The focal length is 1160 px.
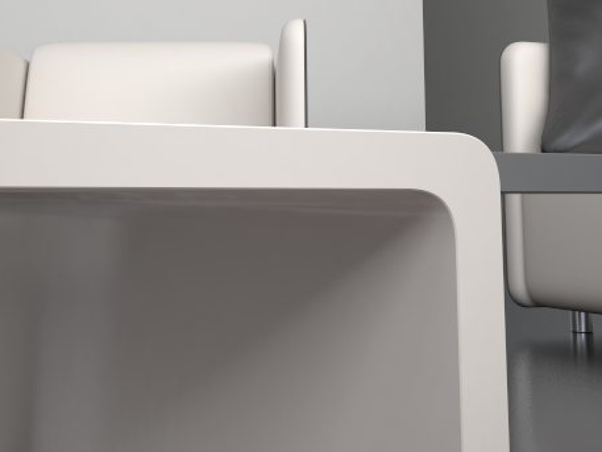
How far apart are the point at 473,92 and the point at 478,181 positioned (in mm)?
6894

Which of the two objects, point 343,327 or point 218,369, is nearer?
point 343,327

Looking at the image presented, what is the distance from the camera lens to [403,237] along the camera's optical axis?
0.34 metres

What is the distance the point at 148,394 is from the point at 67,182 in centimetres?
27

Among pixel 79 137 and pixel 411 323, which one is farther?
pixel 411 323

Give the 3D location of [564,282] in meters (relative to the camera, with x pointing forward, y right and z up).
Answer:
(2.58, 0.56, -0.11)

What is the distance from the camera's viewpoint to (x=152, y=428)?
1.70 ft

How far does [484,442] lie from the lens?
33 cm

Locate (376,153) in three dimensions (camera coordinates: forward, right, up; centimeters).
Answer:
(31, 2, 2)

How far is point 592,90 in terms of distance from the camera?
8.65 ft

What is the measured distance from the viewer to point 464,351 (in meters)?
0.32

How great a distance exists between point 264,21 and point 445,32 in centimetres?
292

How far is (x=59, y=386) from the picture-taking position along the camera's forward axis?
2.08ft

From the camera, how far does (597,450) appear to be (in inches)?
58.2

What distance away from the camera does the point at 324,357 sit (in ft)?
1.27

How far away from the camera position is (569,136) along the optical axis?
2614 millimetres

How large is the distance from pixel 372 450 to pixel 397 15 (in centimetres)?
469

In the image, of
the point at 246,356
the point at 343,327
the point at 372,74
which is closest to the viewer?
the point at 343,327

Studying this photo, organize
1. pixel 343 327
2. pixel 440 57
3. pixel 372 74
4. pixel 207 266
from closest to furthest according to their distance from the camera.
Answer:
pixel 343 327 < pixel 207 266 < pixel 372 74 < pixel 440 57

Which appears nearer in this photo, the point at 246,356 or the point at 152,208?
the point at 246,356

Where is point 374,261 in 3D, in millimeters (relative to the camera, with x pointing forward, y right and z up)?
(359, 22, -10)

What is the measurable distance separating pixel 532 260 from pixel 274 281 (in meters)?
2.32

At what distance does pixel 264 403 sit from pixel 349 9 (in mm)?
4519
